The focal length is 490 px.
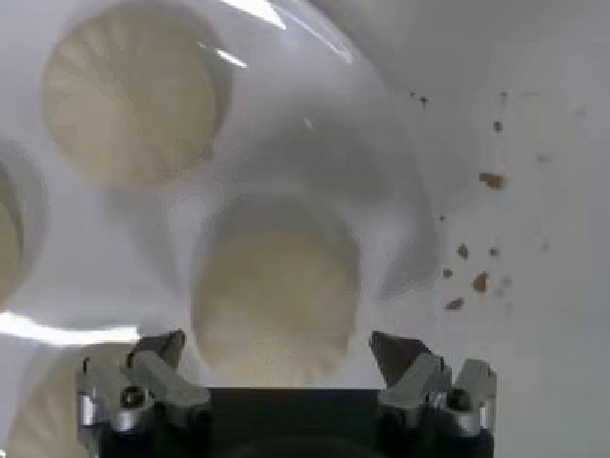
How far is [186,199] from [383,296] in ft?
0.38

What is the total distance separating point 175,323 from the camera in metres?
0.25

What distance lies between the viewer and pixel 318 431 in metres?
0.14

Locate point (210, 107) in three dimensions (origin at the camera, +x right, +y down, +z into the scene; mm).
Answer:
(-47, -60, 239)

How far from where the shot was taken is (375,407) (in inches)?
6.23

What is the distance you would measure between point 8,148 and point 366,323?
0.667 feet

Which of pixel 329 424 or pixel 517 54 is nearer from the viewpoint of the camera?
pixel 329 424

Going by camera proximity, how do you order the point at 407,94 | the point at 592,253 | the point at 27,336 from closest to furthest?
1. the point at 27,336
2. the point at 407,94
3. the point at 592,253

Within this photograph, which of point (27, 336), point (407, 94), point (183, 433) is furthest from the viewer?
point (407, 94)

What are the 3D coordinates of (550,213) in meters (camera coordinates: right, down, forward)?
(0.135, -0.009, 0.286)

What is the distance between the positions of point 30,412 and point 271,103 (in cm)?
18.4

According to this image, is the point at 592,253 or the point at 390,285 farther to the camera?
the point at 592,253

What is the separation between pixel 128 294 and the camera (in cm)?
24.6

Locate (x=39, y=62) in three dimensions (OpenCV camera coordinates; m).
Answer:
(-0.129, -0.081, 0.225)

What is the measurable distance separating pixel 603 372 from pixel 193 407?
0.26 meters

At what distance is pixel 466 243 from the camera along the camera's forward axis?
27.9cm

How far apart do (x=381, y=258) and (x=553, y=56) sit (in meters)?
0.15

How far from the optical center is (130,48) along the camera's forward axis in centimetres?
22.8

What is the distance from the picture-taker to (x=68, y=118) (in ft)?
0.73

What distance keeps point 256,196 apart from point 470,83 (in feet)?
0.43

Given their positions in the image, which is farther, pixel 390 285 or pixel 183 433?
pixel 390 285

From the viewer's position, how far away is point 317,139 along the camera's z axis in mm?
255

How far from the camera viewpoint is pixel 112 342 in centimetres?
24.5
